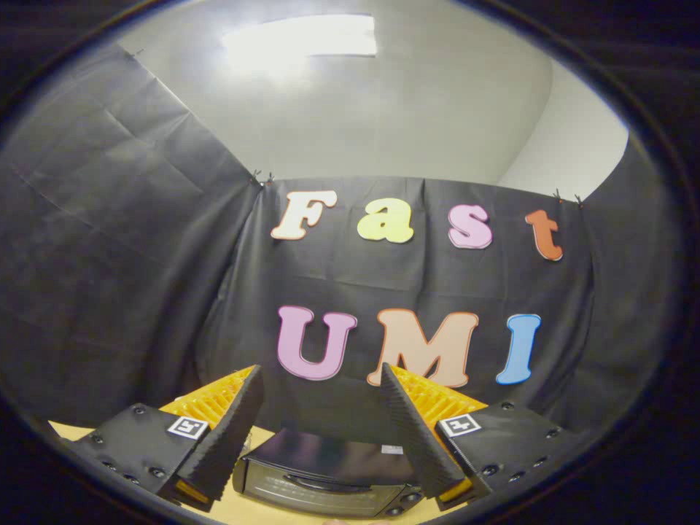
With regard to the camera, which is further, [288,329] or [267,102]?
[267,102]

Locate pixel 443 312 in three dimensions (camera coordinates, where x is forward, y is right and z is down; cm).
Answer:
(75.7, 32.3, 19.1)

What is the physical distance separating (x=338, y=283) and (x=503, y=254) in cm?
67.6

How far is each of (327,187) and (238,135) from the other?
175.8 cm

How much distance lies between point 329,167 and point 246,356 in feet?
7.657

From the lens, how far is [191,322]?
2.480 ft

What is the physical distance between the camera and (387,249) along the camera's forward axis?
2.992 feet

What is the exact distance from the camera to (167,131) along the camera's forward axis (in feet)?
2.046

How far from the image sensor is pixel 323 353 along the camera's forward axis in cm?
75.9

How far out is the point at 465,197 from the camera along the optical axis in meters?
1.005

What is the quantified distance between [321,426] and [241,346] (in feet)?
1.521

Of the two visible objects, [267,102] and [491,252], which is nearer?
[491,252]

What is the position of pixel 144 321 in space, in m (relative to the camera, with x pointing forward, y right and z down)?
(0.549, -0.675, 0.221)

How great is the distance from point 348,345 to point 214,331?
55.6cm

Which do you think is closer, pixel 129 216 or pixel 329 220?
pixel 129 216

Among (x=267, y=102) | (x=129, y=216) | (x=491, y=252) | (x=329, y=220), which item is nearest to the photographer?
(x=129, y=216)

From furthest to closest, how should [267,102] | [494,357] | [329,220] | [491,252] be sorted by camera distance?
[267,102] > [329,220] > [491,252] > [494,357]

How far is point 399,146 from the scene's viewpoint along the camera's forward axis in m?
2.111

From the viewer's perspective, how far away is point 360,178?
3.923 feet

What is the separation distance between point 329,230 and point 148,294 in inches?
30.49

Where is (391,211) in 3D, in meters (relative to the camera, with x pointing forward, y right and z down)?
(1.015, 0.186, -0.258)

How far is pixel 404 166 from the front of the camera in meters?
2.343

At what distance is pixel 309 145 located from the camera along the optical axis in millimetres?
2191
